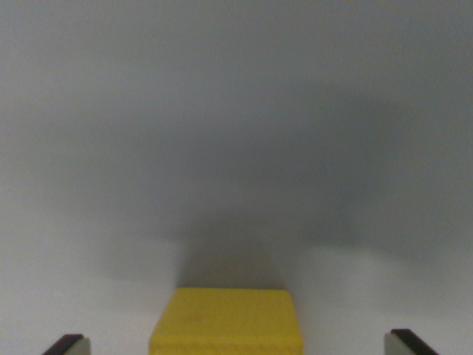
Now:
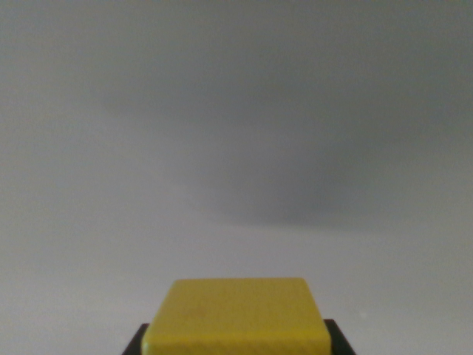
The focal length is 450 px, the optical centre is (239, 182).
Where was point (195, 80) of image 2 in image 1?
[161, 20]
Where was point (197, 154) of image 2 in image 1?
[165, 124]
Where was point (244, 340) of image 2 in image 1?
moved
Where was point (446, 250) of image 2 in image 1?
out of view
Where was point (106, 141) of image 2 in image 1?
[39, 107]
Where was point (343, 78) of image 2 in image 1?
[367, 18]
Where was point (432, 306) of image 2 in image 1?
out of view
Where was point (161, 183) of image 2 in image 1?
[116, 164]
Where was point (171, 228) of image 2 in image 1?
[131, 226]
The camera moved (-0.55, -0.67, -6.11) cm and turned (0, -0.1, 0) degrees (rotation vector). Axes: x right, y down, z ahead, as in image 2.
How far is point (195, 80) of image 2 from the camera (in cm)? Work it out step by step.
Same point in image 1: (161, 20)
Lens distortion: small
Corrected for the turn = (161, 20) rotated by (0, 0.1, 0) degrees = (162, 20)
Parallax in y = 20 − 80 = -60 px
Pixels from centre = 20 − 182 = -162 px
Depth = (focal length × move down − pixels from centre × move ahead) ÷ parallax = (450 × (-0.67) − (-162) × (-6.11)) ÷ (-60) = (-301.5 − 989.82) ÷ (-60) = -1291.32 ÷ (-60) = 21.5 cm
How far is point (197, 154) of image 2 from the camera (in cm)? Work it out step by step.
Same point in image 1: (165, 124)
Lens distortion: small
Corrected for the turn = (165, 124) rotated by (0, 0.1, 0) degrees = (166, 124)
Parallax in x = 166 − 197 = -31 px
Pixels from centre = 166 − 239 = -73 px
Depth = (focal length × move right − pixels from centre × move ahead) ÷ parallax = (450 × (-0.55) − (-73) × (-6.11)) ÷ (-31) = (-247.5 − 446.03) ÷ (-31) = -693.53 ÷ (-31) = 22.4 cm
